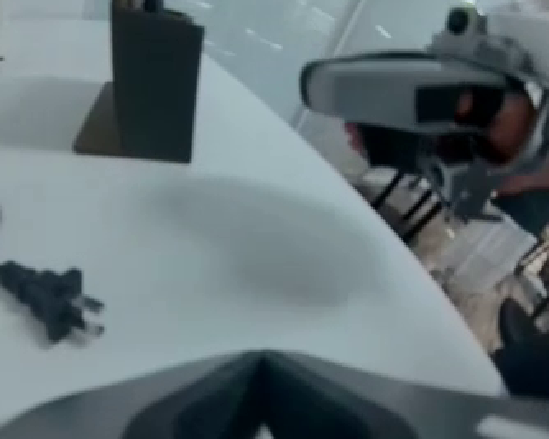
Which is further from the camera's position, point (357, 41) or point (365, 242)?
point (357, 41)

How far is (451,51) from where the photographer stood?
0.126 m

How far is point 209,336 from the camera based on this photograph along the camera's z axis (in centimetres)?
10.7

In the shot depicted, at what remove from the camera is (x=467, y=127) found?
0.375 ft

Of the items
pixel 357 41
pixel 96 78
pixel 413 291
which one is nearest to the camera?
pixel 413 291

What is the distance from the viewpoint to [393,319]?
16.4cm

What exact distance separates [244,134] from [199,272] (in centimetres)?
19.5

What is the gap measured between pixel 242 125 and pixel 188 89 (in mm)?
146

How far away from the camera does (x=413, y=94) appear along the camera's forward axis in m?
0.103

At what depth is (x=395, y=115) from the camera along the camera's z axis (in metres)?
0.112

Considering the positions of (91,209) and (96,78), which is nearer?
(91,209)

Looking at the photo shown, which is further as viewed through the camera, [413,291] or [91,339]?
[413,291]

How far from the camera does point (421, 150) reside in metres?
0.148

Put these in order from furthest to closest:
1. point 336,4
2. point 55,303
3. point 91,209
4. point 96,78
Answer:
1. point 336,4
2. point 96,78
3. point 91,209
4. point 55,303

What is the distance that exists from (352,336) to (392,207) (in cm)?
247.1

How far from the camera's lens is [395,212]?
2.292 m

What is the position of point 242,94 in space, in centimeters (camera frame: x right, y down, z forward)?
(-5.2, -21.1, 39.0)

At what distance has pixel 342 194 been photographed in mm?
267

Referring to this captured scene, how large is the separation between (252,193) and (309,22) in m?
1.205

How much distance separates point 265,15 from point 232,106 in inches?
35.27

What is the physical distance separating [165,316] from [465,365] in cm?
23.0

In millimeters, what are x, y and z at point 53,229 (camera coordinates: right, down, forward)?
(-120, 5, 106)

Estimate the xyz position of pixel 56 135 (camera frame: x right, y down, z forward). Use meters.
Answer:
(-0.174, -0.070, 0.153)
